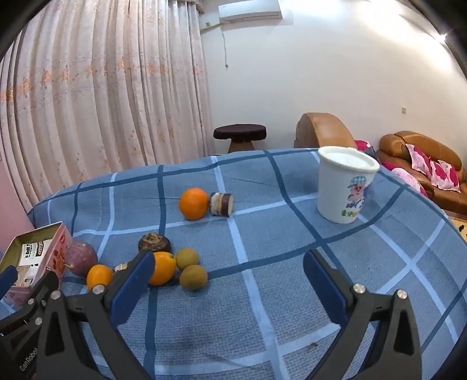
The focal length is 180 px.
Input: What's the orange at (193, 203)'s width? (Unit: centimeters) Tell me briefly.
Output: Just about 4.5 cm.
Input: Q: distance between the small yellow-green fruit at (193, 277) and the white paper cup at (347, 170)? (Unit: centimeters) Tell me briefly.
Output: Roughly 21.3 cm in a straight line.
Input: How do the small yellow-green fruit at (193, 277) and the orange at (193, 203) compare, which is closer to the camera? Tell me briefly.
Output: The small yellow-green fruit is in front.
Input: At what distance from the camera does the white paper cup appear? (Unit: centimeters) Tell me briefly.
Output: About 17.8 cm from the camera.
